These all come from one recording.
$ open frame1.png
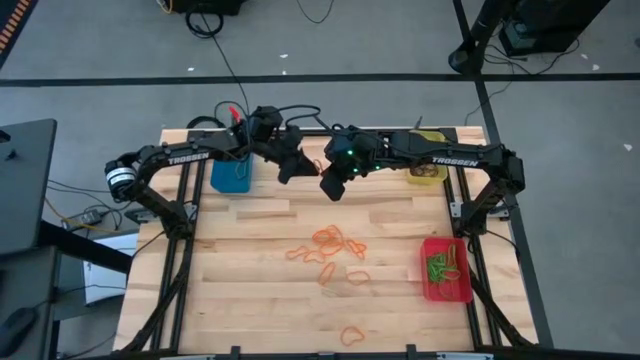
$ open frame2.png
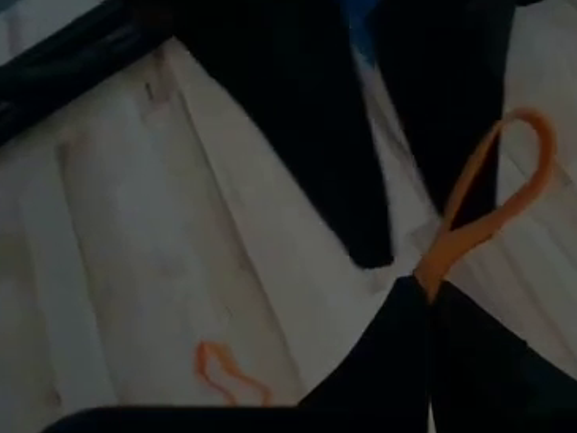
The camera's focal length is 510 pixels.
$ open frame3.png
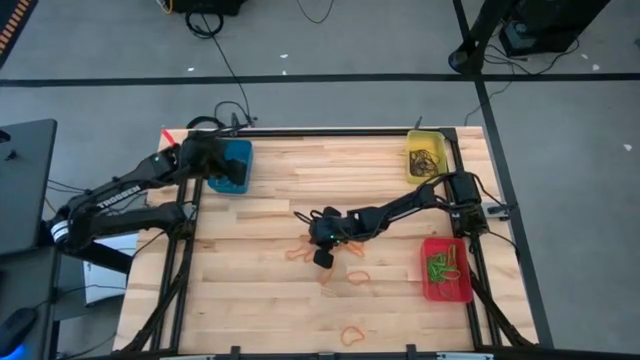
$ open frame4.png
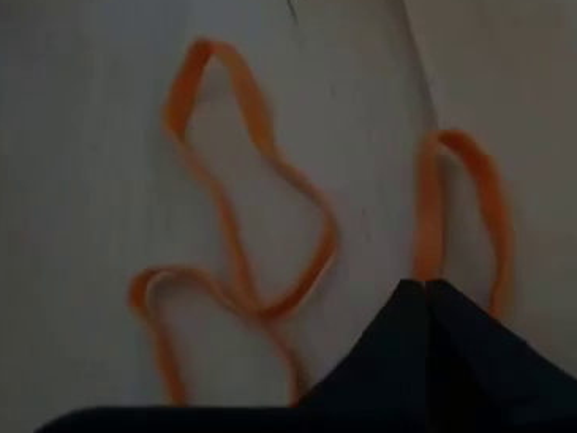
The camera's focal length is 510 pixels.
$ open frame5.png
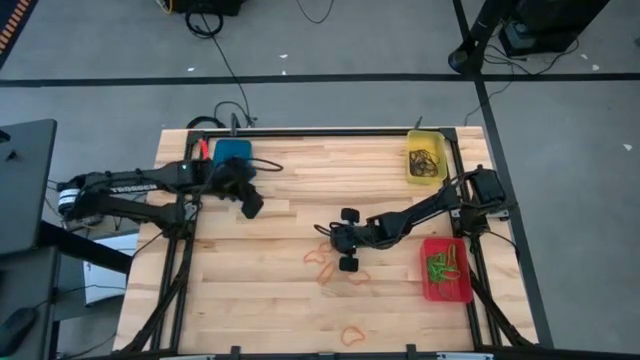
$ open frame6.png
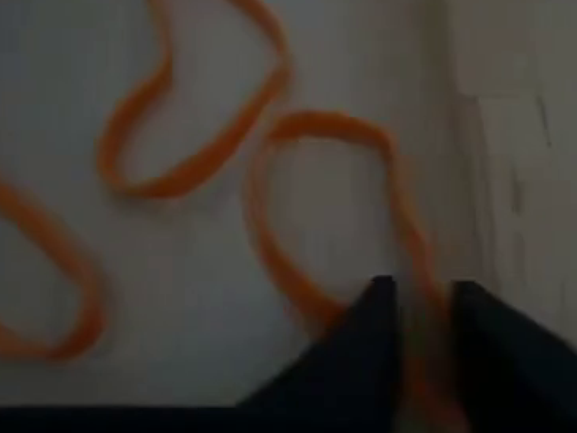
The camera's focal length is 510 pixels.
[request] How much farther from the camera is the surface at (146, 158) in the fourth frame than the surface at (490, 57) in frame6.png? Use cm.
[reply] 4.0 centimeters.
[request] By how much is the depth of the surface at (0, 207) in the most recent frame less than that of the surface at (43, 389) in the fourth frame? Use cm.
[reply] 2.4 centimeters.
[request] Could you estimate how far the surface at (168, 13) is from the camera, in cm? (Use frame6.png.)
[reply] 10.9 centimeters.
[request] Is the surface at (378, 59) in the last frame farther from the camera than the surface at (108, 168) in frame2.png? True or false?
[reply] False.
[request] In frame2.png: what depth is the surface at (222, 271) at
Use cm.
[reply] 41.4 centimeters.
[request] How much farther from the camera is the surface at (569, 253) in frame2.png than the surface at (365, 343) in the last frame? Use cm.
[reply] 23.8 centimeters.
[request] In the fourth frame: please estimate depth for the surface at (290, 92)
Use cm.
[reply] 13.1 centimeters.
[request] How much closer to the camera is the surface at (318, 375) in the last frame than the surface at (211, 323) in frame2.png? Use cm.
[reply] 33.6 centimeters.
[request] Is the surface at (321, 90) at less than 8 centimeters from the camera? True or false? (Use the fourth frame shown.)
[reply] False.
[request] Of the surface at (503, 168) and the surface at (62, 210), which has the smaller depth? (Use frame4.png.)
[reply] The surface at (503, 168).
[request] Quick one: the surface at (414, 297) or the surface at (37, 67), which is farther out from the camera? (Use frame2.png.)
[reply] The surface at (37, 67).
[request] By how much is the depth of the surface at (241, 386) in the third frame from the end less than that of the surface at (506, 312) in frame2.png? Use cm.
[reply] 20.6 centimeters.
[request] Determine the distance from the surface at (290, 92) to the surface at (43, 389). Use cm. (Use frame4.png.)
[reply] 8.9 centimeters.
